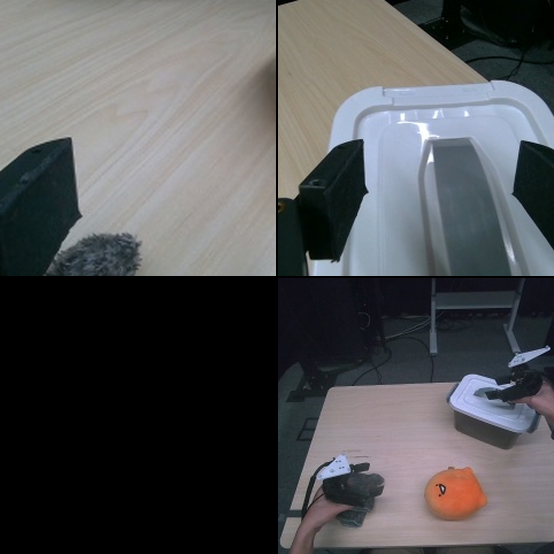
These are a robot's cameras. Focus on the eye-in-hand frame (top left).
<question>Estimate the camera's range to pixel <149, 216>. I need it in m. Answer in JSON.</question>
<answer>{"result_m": 0.194}</answer>
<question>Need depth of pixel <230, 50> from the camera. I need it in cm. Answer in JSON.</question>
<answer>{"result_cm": 31.8}</answer>
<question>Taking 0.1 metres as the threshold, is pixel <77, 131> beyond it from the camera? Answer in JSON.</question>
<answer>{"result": true}</answer>
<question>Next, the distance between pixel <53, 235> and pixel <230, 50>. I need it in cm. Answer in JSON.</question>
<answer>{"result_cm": 27.6}</answer>
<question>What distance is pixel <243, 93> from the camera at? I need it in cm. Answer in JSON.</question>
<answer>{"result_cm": 27.4}</answer>
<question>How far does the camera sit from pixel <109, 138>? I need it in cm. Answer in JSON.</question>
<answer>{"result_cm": 23.5}</answer>
